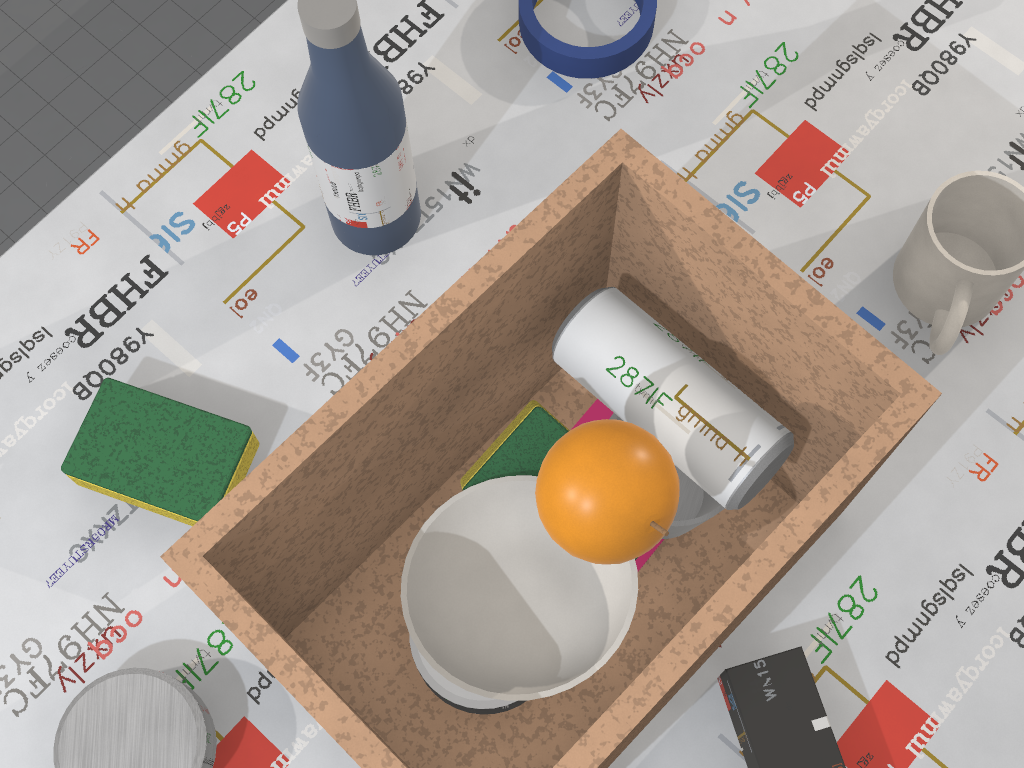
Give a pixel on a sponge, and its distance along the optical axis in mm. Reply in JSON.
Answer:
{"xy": [158, 452], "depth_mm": 821}

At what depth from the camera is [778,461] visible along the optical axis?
2.358 ft

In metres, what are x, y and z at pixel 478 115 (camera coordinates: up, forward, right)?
(0.183, 0.933, -0.023)

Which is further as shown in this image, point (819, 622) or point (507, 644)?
point (819, 622)

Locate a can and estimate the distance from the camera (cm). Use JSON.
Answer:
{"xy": [672, 396], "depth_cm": 71.5}

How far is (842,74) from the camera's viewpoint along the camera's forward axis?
940mm

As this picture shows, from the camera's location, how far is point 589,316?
73.4 centimetres

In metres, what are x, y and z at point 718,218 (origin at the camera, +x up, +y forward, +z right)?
(0.080, 0.659, 0.099)

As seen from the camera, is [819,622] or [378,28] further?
[378,28]

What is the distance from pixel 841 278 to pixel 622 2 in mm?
253

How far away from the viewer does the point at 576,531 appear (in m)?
0.63

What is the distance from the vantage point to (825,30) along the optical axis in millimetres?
953

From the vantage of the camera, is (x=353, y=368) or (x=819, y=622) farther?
(x=353, y=368)

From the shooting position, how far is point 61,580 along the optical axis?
82.6 cm

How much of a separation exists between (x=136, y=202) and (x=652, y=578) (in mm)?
421

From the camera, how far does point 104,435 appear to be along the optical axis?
82.5 cm

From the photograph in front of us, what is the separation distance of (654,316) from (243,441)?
0.840 ft

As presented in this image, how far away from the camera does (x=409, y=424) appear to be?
0.70 meters

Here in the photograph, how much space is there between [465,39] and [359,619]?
40.9 centimetres
